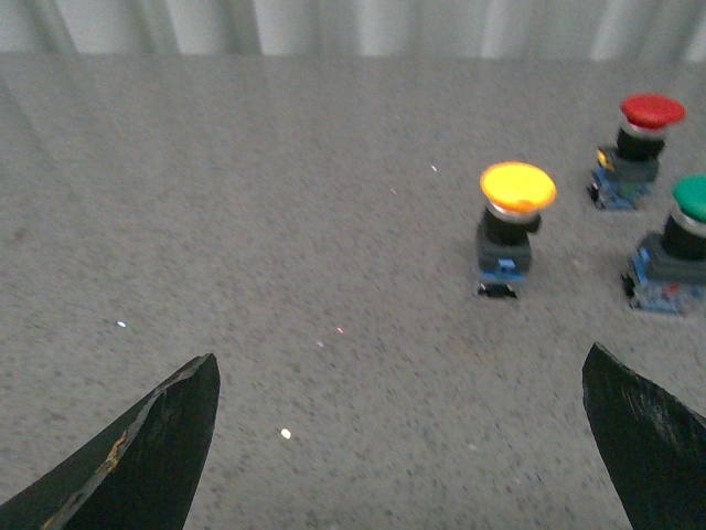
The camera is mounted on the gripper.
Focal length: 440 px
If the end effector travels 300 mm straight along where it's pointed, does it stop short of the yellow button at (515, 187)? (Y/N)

N

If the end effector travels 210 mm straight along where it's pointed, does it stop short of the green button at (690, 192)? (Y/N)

N

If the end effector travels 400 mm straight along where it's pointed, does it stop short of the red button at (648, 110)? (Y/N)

N

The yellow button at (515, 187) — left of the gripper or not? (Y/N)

N

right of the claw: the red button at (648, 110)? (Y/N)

Y

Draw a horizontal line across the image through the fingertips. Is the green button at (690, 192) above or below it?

The green button at (690, 192) appears above the fingertips in the image.

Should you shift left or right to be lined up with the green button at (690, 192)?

It's right for the green button at (690, 192).

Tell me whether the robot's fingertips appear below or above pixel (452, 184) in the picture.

The robot's fingertips appear below pixel (452, 184) in the picture.

